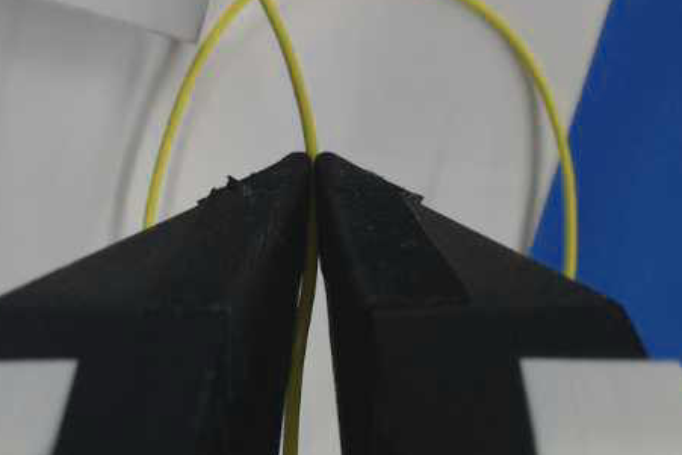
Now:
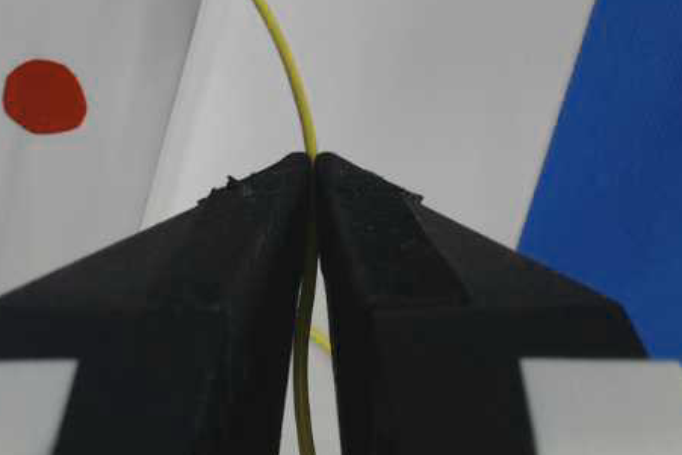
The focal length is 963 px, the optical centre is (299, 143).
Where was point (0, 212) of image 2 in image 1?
out of view
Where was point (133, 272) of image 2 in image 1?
on the gripper
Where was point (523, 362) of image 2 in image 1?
on the gripper
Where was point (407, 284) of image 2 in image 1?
on the gripper
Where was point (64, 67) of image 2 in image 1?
out of view
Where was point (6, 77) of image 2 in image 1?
out of view
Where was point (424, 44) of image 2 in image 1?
out of view
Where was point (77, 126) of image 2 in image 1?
out of view
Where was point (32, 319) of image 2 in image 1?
on the gripper
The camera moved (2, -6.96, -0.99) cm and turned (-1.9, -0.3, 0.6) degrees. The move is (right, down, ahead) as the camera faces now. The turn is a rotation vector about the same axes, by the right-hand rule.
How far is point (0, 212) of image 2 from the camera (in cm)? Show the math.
Match in image 1: out of view, so can't triangulate
Depth ≈ 20.1 cm
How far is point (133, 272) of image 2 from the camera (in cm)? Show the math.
Match in image 1: it moves with the camera, so can't triangulate
Depth ≈ 8.8 cm
